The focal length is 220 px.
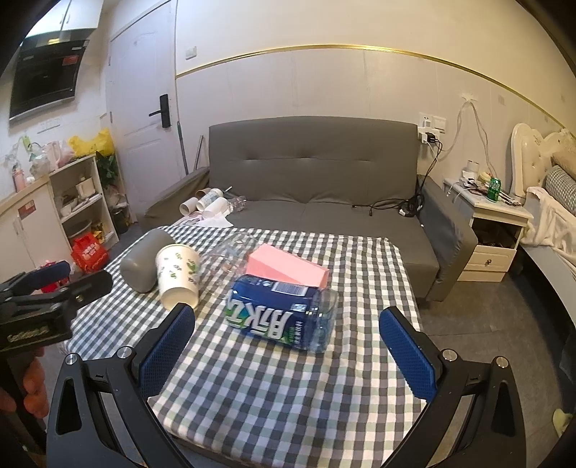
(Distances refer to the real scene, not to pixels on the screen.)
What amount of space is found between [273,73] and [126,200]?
5.768 ft

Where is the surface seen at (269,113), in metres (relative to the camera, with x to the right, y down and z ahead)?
(-0.105, -0.721, 1.101)

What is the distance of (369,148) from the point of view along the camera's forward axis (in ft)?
3.179

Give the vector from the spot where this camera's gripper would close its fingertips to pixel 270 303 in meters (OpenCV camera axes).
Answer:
(-0.018, 0.023, 0.079)

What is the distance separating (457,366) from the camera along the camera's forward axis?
0.052 metres

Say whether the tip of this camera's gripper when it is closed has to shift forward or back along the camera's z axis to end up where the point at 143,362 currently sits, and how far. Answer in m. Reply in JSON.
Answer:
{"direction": "back", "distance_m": 0.073}

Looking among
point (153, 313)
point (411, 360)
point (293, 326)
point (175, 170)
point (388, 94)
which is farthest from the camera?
point (175, 170)

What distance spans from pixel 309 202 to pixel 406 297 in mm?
891

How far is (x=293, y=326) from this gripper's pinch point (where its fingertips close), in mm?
78

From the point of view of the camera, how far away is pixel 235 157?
1158 mm

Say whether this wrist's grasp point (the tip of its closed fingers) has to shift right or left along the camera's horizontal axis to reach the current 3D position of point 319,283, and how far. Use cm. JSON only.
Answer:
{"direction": "right", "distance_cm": 3.5}

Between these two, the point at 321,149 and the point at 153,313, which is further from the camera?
the point at 321,149

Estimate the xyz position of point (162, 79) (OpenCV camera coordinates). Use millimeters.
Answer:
(-899, -1161, 1071)

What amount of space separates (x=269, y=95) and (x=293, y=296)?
3.969 feet

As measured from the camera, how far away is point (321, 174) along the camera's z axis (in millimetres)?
1074

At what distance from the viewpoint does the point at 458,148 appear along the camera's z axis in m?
0.898

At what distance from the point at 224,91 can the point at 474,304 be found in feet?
5.982

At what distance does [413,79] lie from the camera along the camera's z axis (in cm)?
79.4

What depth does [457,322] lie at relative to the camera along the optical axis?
734 millimetres

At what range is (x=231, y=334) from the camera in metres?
0.246

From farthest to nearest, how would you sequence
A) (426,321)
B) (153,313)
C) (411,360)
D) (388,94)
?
1. (388,94)
2. (426,321)
3. (153,313)
4. (411,360)

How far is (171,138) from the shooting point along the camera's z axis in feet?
4.282

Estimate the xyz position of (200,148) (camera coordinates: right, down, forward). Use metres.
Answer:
(-0.574, -0.615, 1.288)

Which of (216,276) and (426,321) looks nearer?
(216,276)

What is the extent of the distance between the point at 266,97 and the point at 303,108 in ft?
0.720

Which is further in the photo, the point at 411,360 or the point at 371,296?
the point at 371,296

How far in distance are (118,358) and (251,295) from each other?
167mm
